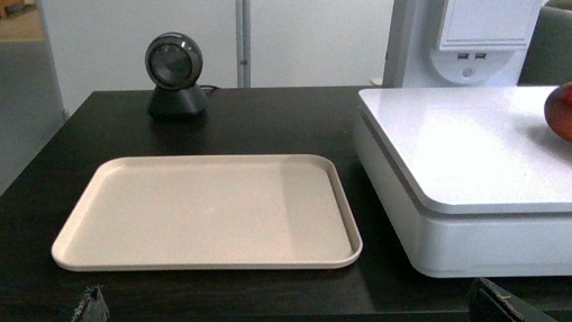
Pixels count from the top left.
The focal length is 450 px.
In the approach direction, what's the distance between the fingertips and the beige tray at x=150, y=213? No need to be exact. 35 cm or so.
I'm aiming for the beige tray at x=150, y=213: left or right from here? Looks like left.
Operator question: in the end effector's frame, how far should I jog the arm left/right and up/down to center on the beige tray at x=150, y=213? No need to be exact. It's 11 cm to the left and 21 cm down.
